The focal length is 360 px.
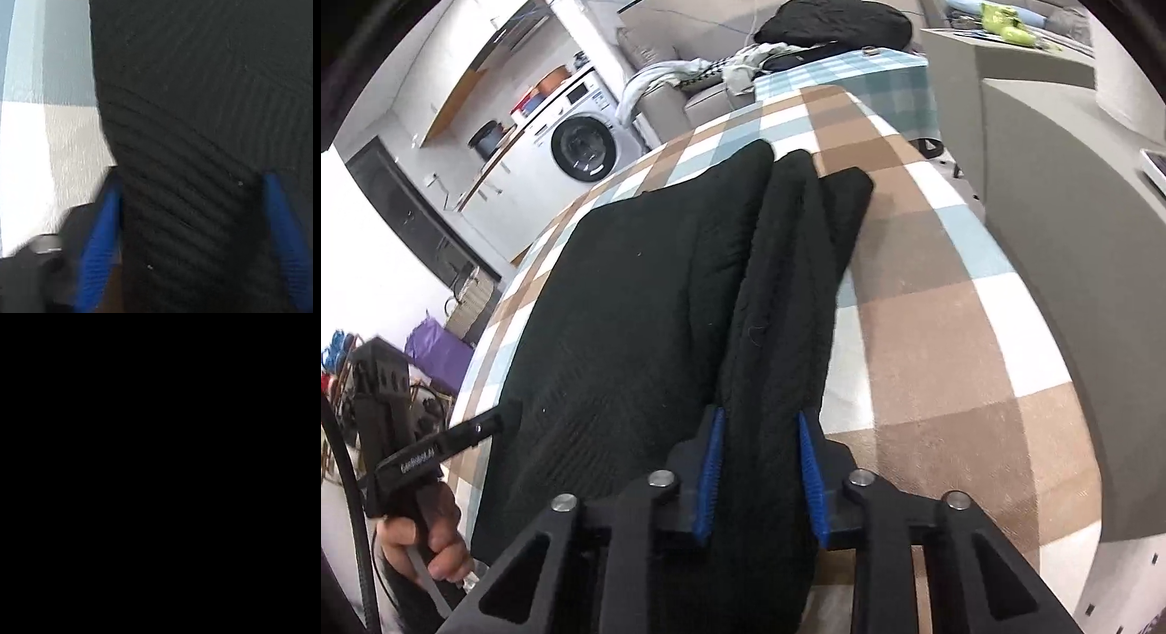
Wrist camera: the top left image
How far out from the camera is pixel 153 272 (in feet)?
0.377

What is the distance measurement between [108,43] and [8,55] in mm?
49

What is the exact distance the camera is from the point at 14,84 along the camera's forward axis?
0.482 ft

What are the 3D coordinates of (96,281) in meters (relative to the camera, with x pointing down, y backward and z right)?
(0.033, -0.090, -0.016)

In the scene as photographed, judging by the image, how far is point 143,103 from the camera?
0.135 metres

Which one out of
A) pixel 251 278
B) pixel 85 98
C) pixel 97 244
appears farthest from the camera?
pixel 85 98

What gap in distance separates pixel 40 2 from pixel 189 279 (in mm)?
149

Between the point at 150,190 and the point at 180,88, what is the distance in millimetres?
45

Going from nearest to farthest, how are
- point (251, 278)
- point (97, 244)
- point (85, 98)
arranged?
point (97, 244) → point (251, 278) → point (85, 98)

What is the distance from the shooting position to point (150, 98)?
137 millimetres

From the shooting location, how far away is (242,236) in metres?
0.123

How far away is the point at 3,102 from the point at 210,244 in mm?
100

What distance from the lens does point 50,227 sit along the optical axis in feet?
0.427

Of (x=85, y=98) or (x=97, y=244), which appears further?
(x=85, y=98)

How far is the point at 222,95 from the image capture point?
0.483 ft

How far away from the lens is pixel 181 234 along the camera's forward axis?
0.119m

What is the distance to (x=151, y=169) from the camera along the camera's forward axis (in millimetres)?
125

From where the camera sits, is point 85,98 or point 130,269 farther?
point 85,98

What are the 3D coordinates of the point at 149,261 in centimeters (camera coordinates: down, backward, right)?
(3.5, -11.5, -0.3)

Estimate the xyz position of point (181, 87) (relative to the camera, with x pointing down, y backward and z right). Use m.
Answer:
(-0.028, -0.142, 0.010)

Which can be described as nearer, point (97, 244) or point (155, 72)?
point (97, 244)

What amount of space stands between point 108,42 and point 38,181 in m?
0.065

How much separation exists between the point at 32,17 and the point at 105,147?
77mm
